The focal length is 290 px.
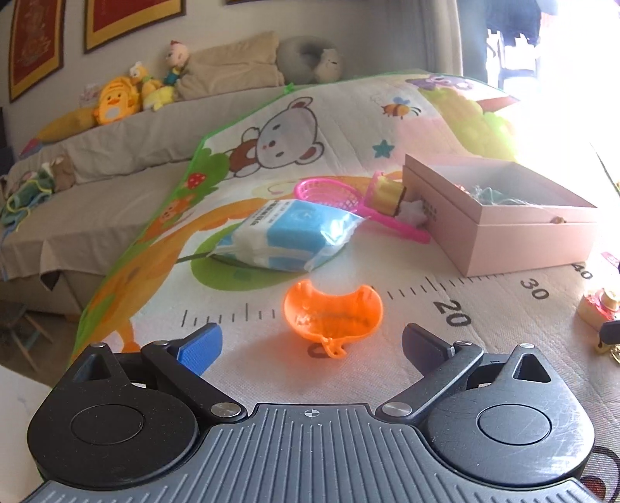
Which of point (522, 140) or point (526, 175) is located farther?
point (522, 140)

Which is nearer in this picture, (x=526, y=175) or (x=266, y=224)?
(x=266, y=224)

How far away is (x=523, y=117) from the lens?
462 millimetres

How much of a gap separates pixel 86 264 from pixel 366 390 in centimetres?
89.7

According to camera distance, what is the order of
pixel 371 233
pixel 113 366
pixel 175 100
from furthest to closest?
1. pixel 175 100
2. pixel 371 233
3. pixel 113 366

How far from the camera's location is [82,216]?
0.701 m

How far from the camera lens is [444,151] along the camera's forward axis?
0.503m

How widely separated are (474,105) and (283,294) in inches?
23.08

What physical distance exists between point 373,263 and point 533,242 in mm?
157

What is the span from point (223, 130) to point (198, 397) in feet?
2.651

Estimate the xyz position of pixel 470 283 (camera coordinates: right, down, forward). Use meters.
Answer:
(0.137, 0.024, 0.221)

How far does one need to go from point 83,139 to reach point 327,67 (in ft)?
4.097

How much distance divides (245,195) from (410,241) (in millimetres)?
263

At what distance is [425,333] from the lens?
0.380ft

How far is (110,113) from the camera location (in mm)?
1068

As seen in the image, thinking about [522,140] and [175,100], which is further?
[175,100]

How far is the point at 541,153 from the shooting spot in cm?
42.8

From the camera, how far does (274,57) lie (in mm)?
1046

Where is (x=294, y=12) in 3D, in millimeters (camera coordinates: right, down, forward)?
(-77, -1156, 1015)

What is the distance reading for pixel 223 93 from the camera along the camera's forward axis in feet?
3.376

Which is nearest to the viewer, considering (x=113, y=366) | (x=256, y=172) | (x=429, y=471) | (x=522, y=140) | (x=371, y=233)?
(x=429, y=471)

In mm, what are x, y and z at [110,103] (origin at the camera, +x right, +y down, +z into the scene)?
(-1019, -776, 1058)

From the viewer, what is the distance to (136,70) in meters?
1.049
